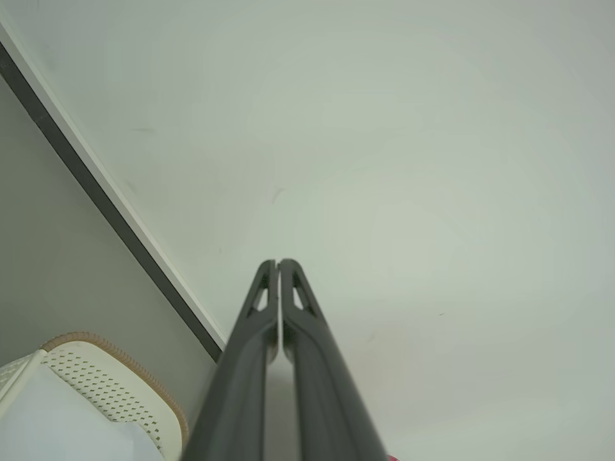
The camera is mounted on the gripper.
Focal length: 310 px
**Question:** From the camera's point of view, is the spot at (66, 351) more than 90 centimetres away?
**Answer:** No

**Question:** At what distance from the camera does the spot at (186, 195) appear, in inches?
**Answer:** Approximately 24.0 inches

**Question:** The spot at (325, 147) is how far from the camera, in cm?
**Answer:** Approximately 56.1 centimetres

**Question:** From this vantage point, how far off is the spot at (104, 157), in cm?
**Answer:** Approximately 57.7 centimetres

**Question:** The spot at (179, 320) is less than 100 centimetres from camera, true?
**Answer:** Yes

